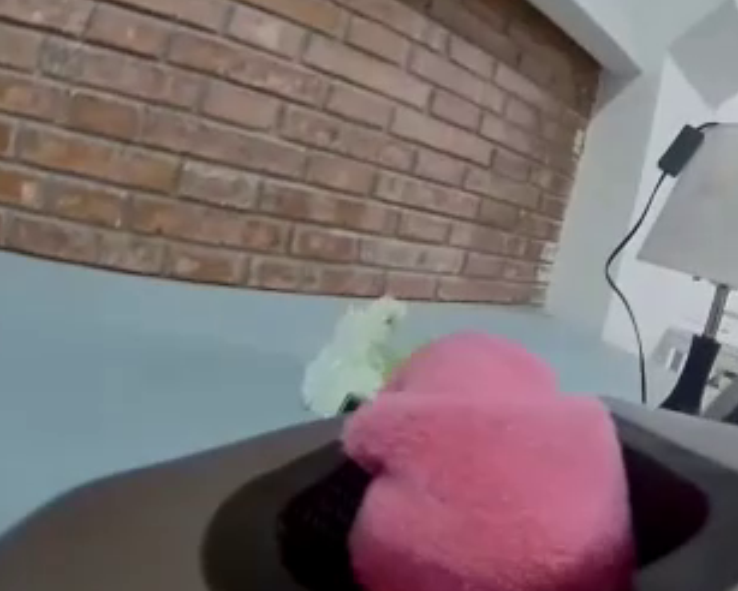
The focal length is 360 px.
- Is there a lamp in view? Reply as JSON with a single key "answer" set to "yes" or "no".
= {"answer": "yes"}
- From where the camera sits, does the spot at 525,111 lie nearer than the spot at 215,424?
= No.
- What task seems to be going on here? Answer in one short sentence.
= The gripper seems to be holding or picking up a soft pink item.
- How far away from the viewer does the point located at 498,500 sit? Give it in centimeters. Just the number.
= 6.5
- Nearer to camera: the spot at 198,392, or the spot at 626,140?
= spot at 198,392
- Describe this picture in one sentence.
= A fuzzy pink object sits at a dark gripper in the foreground, with a pale green fluffy object behind it, a brick and light blue wall, and a lamp on the right.
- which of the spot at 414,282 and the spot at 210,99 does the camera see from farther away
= spot at 414,282
